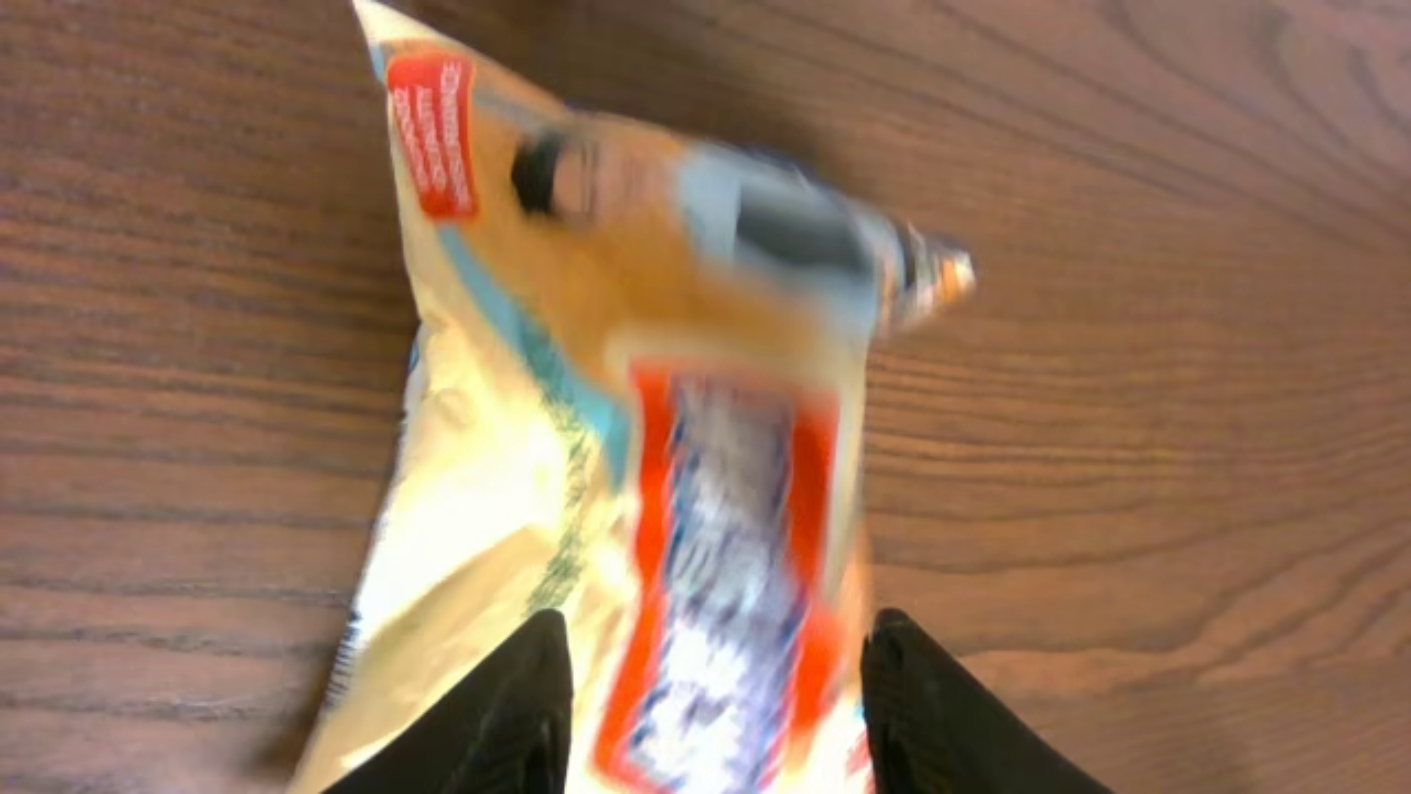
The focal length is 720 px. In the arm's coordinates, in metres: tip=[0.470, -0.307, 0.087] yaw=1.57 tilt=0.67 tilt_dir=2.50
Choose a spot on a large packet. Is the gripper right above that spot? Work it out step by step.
Large packet: pixel (658, 287)
Where the gripper would land: (590, 582)
Gap right in the image ≈ 0.006 m
Gap up in the image ≈ 0.056 m
Image right, in the arm's axes = (cos(yaw), sin(yaw)) = (cos(1.57), sin(1.57)) = (0.001, 1.000)
Image up, in the arm's axes = (-sin(yaw), cos(yaw)) = (-1.000, 0.001)
Move = gap right * image right + gap up * image up = 0.006 * (0.001, 1.000) + 0.056 * (-1.000, 0.001) = (-0.056, 0.006) m
Goal = tip + move = (0.470, -0.307) + (-0.056, 0.006) = (0.414, -0.301) m
Distance to move = sqrt((-0.056)^2 + 0.006^2) = 0.056 m
Lined up (within 0.02 m)? 0.056 >= 0.02, so no
